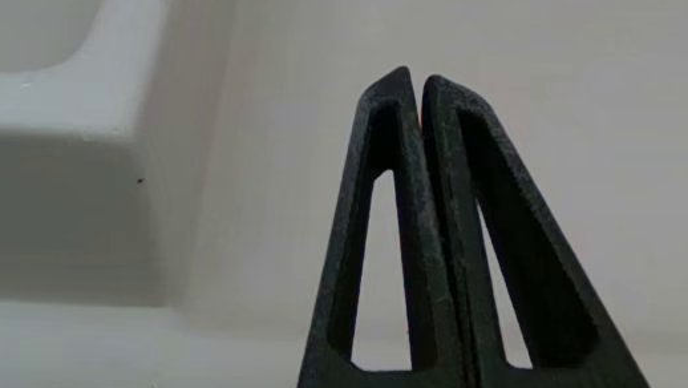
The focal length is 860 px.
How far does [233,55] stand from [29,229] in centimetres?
10.7

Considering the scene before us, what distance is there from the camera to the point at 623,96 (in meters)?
0.271

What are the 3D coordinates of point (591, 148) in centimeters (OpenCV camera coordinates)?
(7.5, -1.4, 25.7)

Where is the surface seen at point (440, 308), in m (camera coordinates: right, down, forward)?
(0.010, 0.012, 0.088)

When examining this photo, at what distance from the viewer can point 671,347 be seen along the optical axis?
0.213 m

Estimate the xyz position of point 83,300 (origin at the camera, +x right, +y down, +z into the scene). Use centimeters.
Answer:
(-6.2, 2.5, 20.6)

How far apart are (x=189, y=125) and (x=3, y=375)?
0.074 meters

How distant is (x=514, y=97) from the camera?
0.268 m

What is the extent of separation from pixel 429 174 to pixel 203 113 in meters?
0.145

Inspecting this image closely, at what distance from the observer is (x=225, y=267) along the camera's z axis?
0.223m

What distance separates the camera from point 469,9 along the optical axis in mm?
296

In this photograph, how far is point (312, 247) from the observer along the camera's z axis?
229mm

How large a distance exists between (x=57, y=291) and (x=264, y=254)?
52 millimetres

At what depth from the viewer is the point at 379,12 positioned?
0.293 metres

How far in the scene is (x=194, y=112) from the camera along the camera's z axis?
0.232m

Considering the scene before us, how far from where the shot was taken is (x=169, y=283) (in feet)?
0.669
